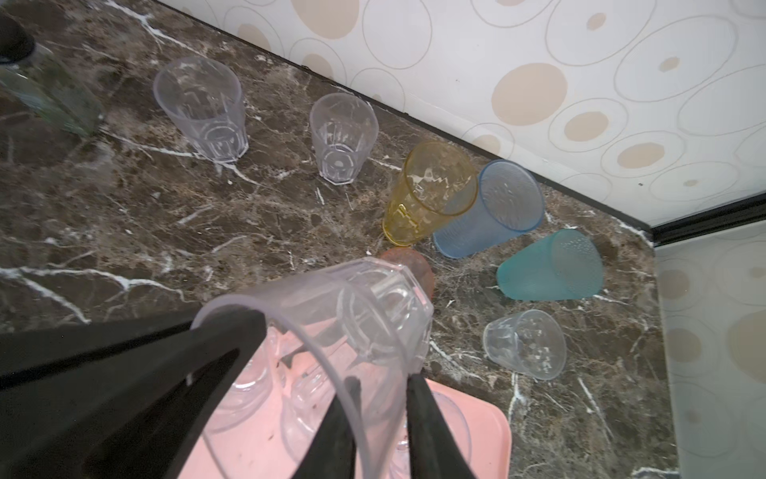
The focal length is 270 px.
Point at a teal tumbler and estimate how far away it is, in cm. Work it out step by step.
Position in the image: (554, 270)
Endpoints: (547, 236), (551, 300)
Span in the image = √((551 − 547)² + (300 − 236)²) = 64 px
True span ≈ 7.6 cm
Depth = focal length × true span / span in the image = 270 × 7.6 / 64 = 32.1 cm
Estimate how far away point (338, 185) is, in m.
0.400
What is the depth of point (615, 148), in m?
0.453
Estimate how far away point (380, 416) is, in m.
0.080
